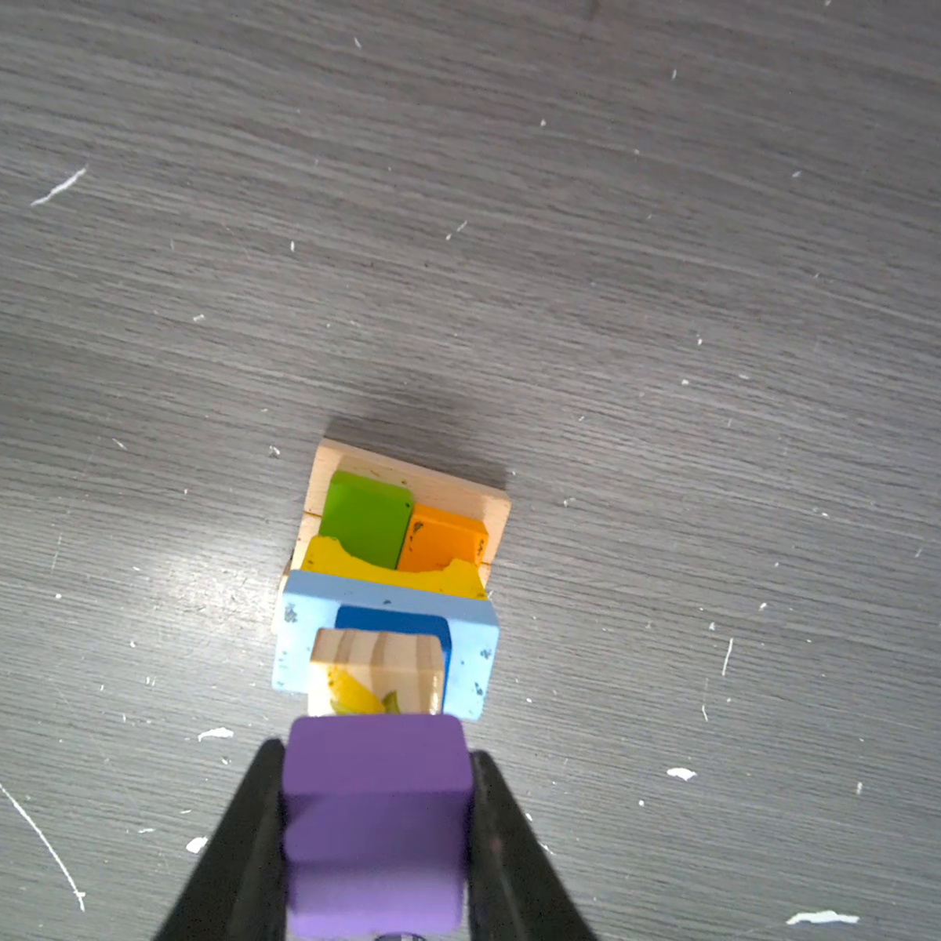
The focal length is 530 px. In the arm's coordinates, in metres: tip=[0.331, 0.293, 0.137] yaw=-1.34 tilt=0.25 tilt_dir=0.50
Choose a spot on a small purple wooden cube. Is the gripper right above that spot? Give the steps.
Small purple wooden cube: pixel (376, 822)
Where the gripper would land: (388, 776)
Error right in the image: about 0.000 m
Error up in the image: about 0.008 m, after correcting for the viewing angle (in raw pixels, the point is below the landing spot)
Image right, in the arm's axes = (cos(yaw), sin(yaw)) = (cos(-1.34), sin(-1.34)) = (0.229, -0.973)
Image up, in the arm's axes = (-sin(yaw), cos(yaw)) = (0.973, 0.229)
Move = error right * image right + error up * image up = 0.000 * (0.229, -0.973) + 0.008 * (0.973, 0.229) = (0.008, 0.002) m
Target = tip + move = (0.331, 0.293) + (0.008, 0.002) = (0.339, 0.295) m
Length of the move = sqrt(0.008^2 + 0.002^2) = 0.008 m
Lined up (within 0.02 m)? 0.008 < 0.02, so yes
